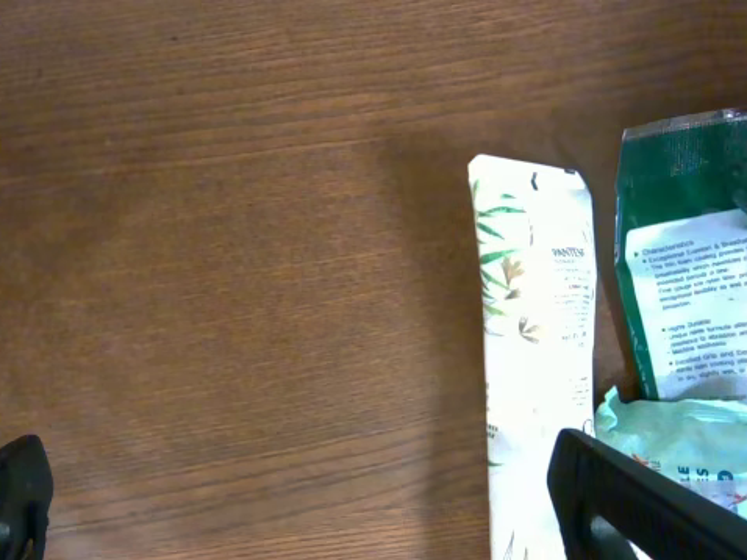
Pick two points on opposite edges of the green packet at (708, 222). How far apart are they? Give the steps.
Actual size ≈ 12.7 cm
Edge pixels: (708, 113), (708, 398)
Size in pixels = 398 - 113 = 285 px
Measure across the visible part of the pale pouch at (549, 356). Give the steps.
Actual size ≈ 4.3 cm
Edge pixels: (484, 361), (590, 354)
Size in pixels = sqrt((590 - 484)^2 + (361 - 354)^2) = 106 px
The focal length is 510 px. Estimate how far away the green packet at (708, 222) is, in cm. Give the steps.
Depth = focal length * actual size / size in pixels = 510 * 12.7 / 285 = 22.7 cm
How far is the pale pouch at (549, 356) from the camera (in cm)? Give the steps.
Depth = focal length * actual size / size in pixels = 510 * 4.3 / 106 = 20.7 cm
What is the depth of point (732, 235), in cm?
21.8
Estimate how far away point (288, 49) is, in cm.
24.4
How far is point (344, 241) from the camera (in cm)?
23.9
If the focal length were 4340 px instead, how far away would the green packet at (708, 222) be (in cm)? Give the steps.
Depth = focal length * actual size / size in pixels = 4340 * 12.7 / 285 = 193.4 cm
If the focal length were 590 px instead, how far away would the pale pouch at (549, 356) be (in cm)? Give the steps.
Depth = focal length * actual size / size in pixels = 590 * 4.3 / 106 = 23.9 cm
